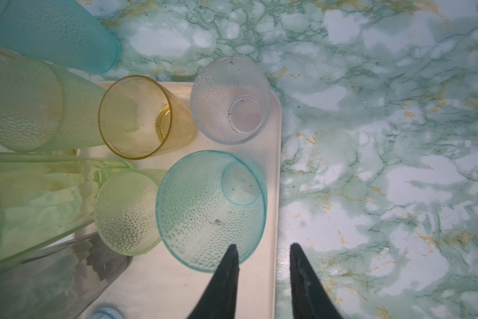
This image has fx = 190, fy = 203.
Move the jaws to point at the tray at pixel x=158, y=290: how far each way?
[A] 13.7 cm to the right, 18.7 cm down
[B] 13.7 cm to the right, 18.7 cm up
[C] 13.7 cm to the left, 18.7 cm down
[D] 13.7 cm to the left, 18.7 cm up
[C]
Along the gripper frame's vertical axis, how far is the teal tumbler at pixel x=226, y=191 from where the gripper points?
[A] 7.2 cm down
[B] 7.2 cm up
[A]
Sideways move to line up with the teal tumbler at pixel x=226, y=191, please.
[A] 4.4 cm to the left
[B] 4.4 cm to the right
[A]
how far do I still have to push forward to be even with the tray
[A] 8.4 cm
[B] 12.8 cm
[A]
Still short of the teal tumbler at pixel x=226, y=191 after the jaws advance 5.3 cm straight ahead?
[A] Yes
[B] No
[A]
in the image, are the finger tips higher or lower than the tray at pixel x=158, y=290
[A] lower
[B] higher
[B]
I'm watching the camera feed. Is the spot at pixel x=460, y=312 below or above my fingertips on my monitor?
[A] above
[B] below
[B]
